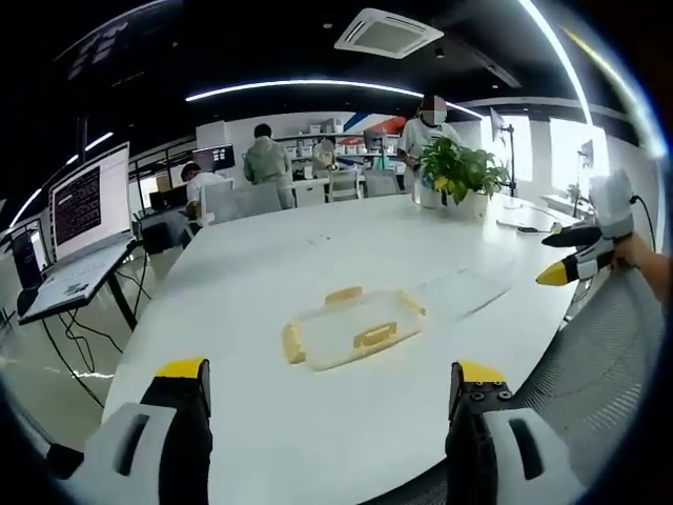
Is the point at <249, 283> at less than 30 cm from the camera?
no
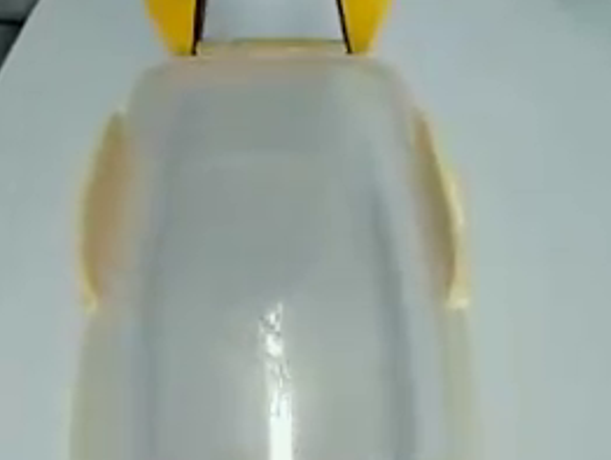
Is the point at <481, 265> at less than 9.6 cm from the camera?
no
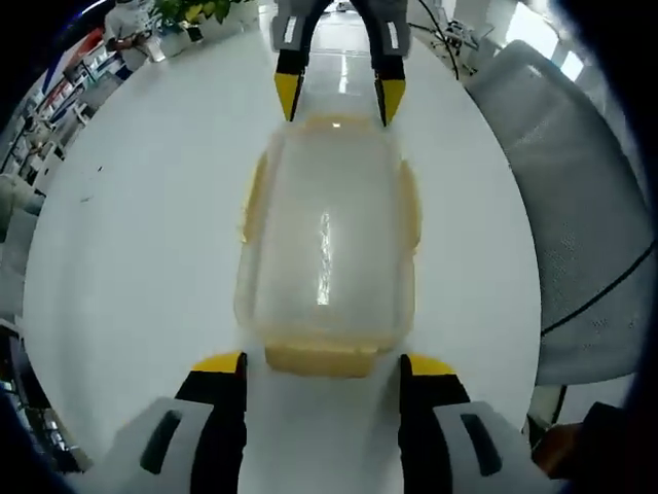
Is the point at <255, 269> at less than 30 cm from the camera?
yes
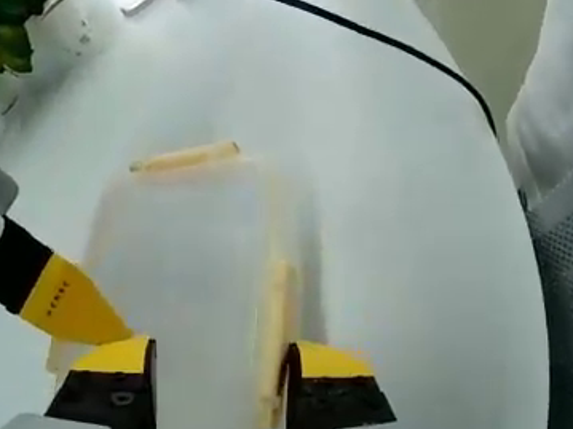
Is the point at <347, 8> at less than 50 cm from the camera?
yes
